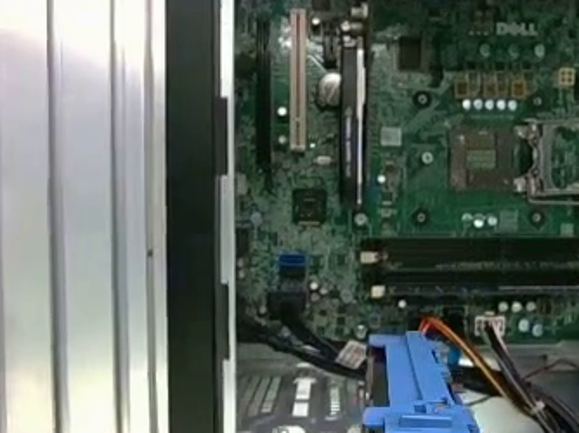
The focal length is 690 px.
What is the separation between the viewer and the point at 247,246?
43.1 cm

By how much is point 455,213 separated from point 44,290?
271 mm

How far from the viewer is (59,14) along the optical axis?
46.9 cm

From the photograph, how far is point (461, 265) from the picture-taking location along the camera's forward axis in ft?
1.397

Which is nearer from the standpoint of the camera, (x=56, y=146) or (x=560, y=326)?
(x=560, y=326)

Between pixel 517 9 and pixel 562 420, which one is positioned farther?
pixel 517 9

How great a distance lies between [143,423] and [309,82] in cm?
24.7

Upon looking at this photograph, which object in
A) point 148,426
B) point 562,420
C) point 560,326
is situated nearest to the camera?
point 562,420

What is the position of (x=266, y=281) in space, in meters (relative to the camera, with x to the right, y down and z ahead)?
(-0.014, 0.041, 0.438)

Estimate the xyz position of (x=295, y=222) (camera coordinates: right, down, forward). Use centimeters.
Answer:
(0.5, 0.4, 43.7)

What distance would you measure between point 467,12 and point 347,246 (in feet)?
0.552

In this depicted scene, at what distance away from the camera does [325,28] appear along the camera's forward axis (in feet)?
1.415

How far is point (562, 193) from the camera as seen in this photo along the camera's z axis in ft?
1.370

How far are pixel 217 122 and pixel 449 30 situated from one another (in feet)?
0.700

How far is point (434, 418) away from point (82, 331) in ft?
1.179

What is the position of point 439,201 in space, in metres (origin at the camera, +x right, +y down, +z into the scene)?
(0.096, -0.009, 0.434)

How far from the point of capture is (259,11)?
0.440m

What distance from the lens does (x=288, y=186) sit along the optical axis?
43.8 cm

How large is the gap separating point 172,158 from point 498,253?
0.232m

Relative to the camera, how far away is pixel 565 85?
1.384 ft

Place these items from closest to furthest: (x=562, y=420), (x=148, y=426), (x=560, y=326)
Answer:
1. (x=562, y=420)
2. (x=560, y=326)
3. (x=148, y=426)

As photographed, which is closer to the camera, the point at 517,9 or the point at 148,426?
the point at 517,9

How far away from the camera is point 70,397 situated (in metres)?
0.466
